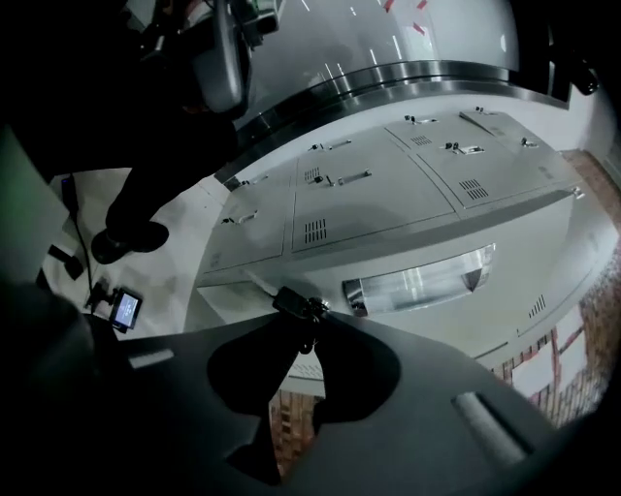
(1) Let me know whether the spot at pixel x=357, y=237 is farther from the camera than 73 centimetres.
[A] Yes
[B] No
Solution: [B]
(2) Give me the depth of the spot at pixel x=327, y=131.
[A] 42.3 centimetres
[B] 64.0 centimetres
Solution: [B]
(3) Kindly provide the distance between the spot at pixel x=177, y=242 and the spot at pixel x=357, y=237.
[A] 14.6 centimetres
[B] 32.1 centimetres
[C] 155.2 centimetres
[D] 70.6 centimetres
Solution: [D]
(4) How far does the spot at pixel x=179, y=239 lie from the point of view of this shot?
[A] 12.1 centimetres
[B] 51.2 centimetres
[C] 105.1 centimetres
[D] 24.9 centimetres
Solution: [B]
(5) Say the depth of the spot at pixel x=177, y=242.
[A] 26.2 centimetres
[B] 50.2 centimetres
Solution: [B]
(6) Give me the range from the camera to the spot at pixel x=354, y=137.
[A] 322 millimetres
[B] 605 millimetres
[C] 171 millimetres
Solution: [B]
